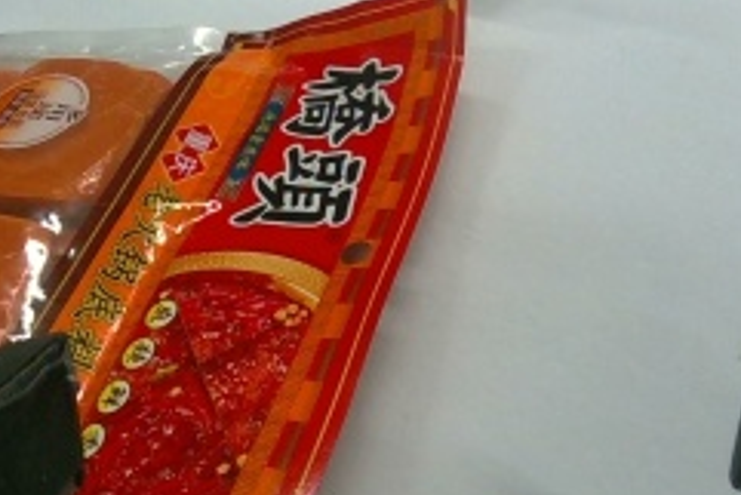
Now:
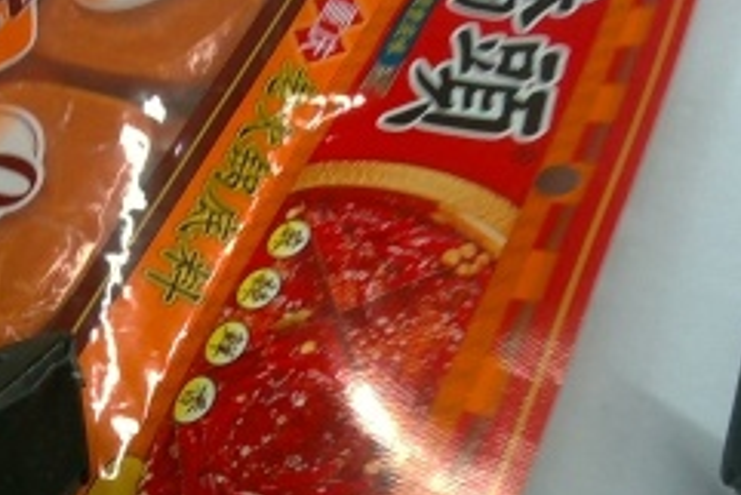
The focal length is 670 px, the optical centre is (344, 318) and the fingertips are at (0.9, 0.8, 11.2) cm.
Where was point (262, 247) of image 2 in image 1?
[141, 322]
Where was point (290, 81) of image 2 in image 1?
[161, 195]
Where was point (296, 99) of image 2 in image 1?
[166, 209]
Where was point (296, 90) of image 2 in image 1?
[166, 202]
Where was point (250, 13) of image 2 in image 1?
[127, 146]
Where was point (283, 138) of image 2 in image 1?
[156, 239]
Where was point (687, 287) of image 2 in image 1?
[462, 322]
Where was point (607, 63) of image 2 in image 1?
[392, 166]
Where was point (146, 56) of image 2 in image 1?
[43, 183]
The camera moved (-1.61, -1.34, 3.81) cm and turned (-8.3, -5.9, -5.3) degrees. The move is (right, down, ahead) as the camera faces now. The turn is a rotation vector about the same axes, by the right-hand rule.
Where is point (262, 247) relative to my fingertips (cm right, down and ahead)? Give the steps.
Same point in image 1: (141, 322)
Lens distortion: small
With the camera's turn undone = (141, 322) rotated by (8.3, 5.9, 5.3) degrees = (217, 210)
Shift in x = 217 - 262 = -45 px
Pixels from centre = 217 - 344 = -127 px
Depth = (focal length * move right - pixels from centre * move ahead) / shift = (670 * (-1.61) - (-127) * 3.81) / (-45) = (-1078.7 - (-483.87)) / (-45) = -594.83 / (-45) = 13.2 cm
Right of the camera = (x - centre x) * depth / focal length = (262 - 344) * 13.2 / 670 = -1.6 cm
Down from the camera = (y - centre y) * depth / focal length = (247 - 318) * 13.2 / 670 = -1.4 cm
From the fingertips = (right, down, depth) - fingertips = (-1.6, -1.4, 13.2) - (0.9, 0.8, 11.2) = (-2.5, -2.2, 2.0) cm
Between the fingers? no
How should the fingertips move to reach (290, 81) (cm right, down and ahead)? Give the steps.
Same point in image 1: (161, 195)
Lens distortion: small
With the camera's turn undone = (161, 195) rotated by (8.3, 5.9, 5.3) degrees = (244, 81)
Shift in x = 244 - 290 = -46 px
Pixels from centre = 244 - 344 = -100 px
Depth = (focal length * move right - pixels from centre * move ahead) / shift = (670 * (-1.61) - (-100) * 3.81) / (-46) = (-1078.7 - (-381)) / (-46) = -697.7 / (-46) = 15.2 cm
Right of the camera = (x - centre x) * depth / focal length = (290 - 344) * 15.2 / 670 = -1.2 cm
Down from the camera = (y - centre y) * depth / focal length = (81 - 318) * 15.2 / 670 = -5.4 cm
From the fingertips = (right, down, depth) - fingertips = (-1.2, -5.4, 15.2) - (0.9, 0.8, 11.2) = (-2.1, -6.2, 4.0) cm
Between the fingers? no
